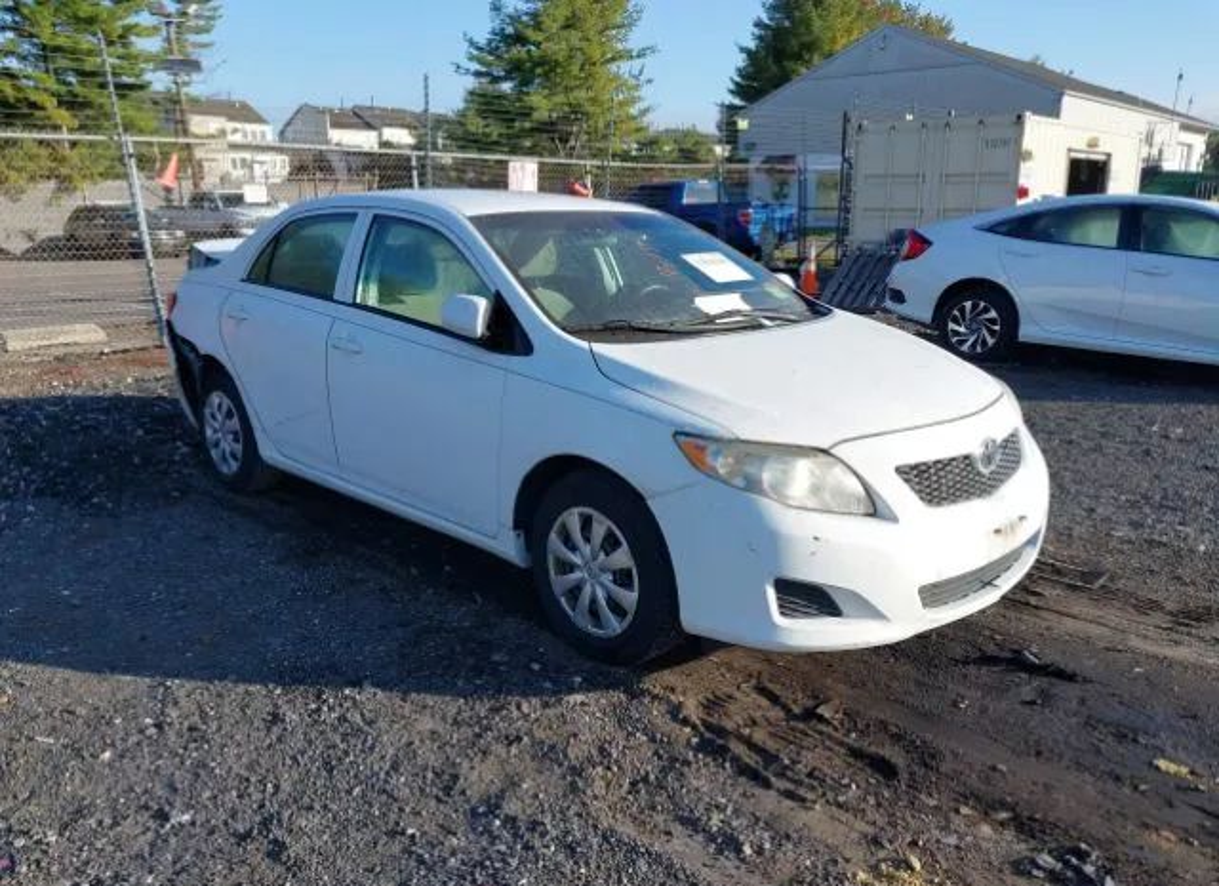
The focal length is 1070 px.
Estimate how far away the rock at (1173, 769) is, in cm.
333.0
